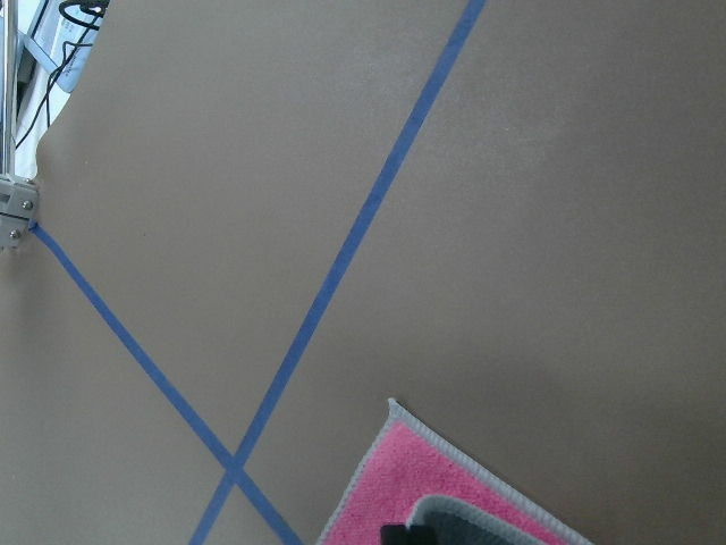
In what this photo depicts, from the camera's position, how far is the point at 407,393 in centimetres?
26.2

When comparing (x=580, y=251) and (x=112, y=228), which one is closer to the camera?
(x=580, y=251)

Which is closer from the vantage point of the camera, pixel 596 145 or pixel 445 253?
pixel 596 145

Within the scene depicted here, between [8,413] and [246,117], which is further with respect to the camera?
[8,413]

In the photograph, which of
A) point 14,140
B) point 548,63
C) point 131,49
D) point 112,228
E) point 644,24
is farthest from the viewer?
point 14,140

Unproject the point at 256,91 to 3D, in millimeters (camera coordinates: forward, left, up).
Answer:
(366, 74, 125)

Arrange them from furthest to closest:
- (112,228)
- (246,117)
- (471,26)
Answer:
1. (112,228)
2. (246,117)
3. (471,26)

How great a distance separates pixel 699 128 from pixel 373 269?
16.0cm

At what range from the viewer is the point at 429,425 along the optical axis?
0.832 feet

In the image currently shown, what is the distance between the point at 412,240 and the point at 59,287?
36.5 centimetres

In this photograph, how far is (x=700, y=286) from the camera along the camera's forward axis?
0.200m

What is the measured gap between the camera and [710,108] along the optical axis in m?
0.208

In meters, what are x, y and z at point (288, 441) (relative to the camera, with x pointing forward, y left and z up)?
(0.300, 0.043, -0.098)

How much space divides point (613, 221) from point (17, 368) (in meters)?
0.529

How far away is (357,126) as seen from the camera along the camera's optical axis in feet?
1.015

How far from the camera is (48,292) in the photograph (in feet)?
1.602

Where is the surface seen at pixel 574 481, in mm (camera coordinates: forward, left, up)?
(214, -86, -86)

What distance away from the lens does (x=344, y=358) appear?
0.943 feet

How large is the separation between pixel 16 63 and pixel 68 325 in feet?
1.846

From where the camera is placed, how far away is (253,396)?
32.1 cm

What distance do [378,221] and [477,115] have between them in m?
0.076

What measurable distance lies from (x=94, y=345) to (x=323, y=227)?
0.806ft

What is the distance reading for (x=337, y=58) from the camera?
0.327 meters
